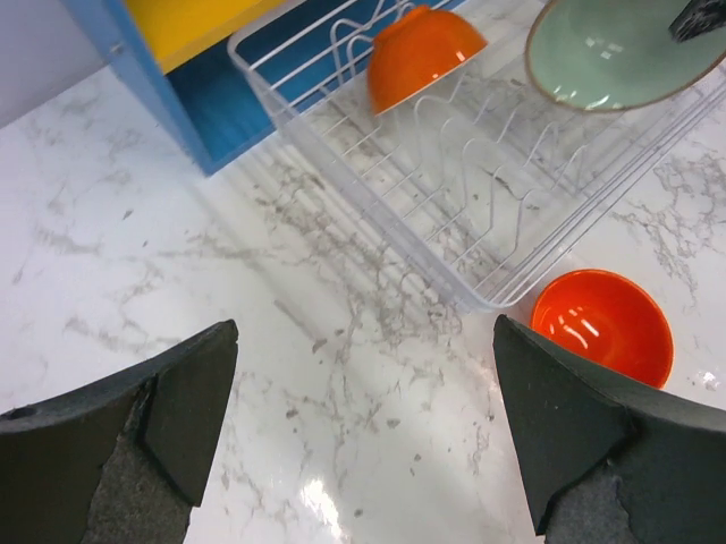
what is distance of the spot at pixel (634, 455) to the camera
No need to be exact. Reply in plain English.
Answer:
Looks like 70 mm.
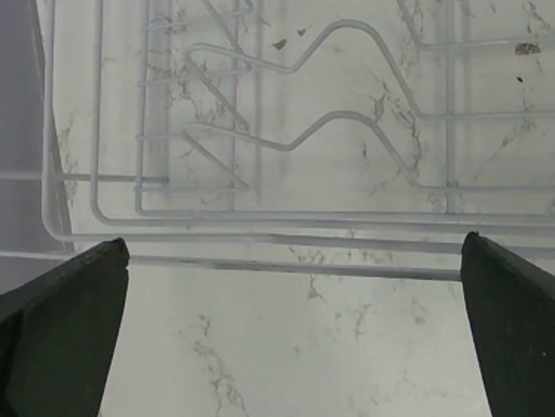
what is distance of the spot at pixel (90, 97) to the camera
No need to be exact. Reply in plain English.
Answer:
Looks like 376 mm.
